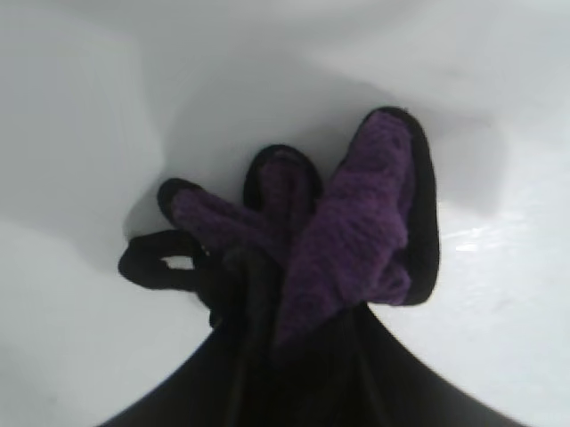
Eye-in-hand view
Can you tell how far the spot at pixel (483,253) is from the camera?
135 mm.
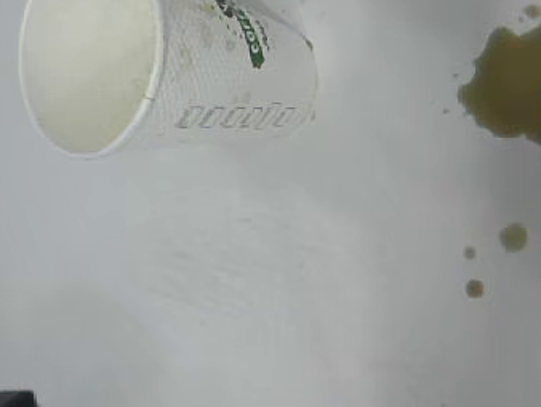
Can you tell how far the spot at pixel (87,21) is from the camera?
311 mm.
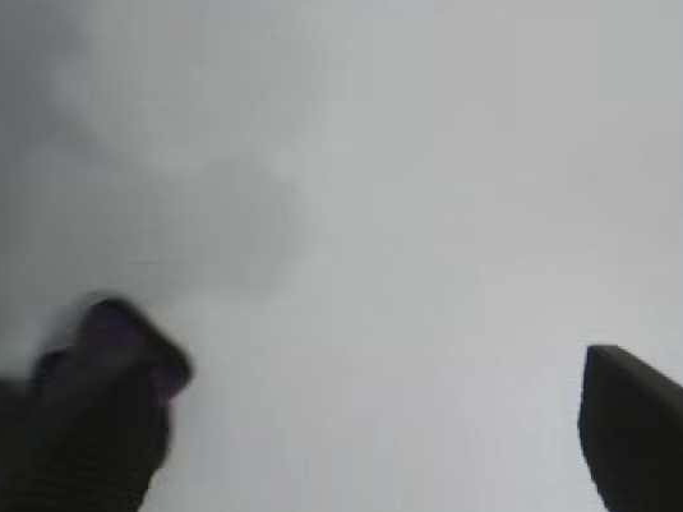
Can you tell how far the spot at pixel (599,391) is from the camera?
113 mm.
